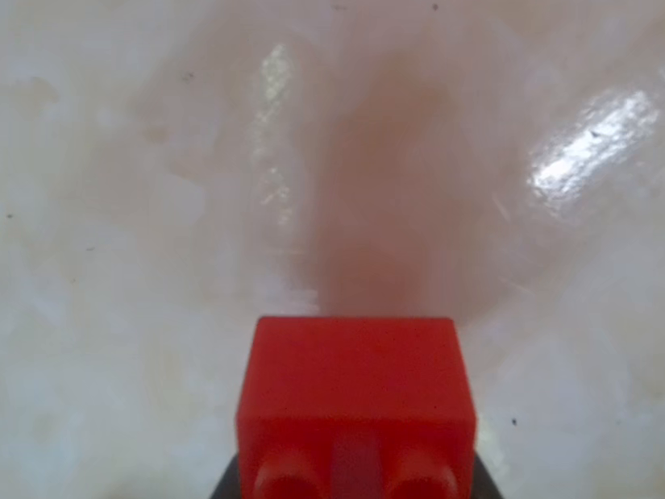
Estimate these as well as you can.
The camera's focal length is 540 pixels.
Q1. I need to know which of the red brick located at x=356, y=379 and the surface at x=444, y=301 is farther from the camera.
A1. Of the red brick located at x=356, y=379 and the surface at x=444, y=301, the more distant from the viewpoint is the surface at x=444, y=301.

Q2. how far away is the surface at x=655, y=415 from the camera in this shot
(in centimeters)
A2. The distance from the camera to the surface at x=655, y=415 is 12.2 centimeters.

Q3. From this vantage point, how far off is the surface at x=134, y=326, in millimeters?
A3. Relative to the camera, the surface at x=134, y=326 sits at a depth of 131 millimeters.

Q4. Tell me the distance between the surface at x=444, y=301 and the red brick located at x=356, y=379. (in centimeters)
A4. The estimated distance from the red brick located at x=356, y=379 to the surface at x=444, y=301 is 4.6 centimeters.

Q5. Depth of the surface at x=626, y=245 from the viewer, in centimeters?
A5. The surface at x=626, y=245 is at a depth of 10.6 centimeters.

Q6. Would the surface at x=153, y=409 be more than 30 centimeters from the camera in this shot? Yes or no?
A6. No

